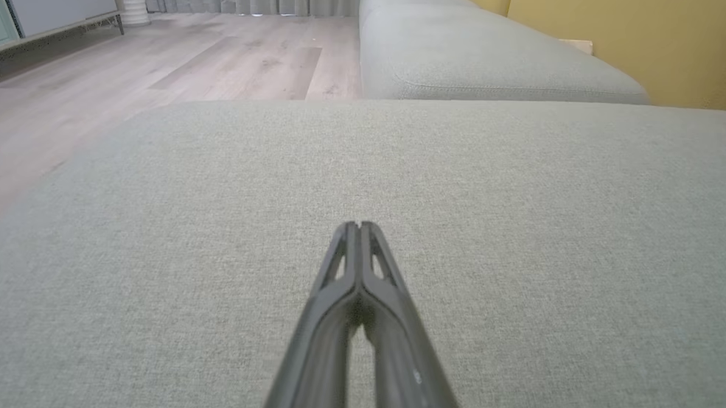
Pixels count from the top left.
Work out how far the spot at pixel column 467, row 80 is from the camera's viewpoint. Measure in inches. 27.4 in.
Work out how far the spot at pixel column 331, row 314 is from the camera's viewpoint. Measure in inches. 2.9 in.
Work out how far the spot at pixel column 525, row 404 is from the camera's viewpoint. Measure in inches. 6.9 in.
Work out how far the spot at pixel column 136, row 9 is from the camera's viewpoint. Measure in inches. 109.1 in.
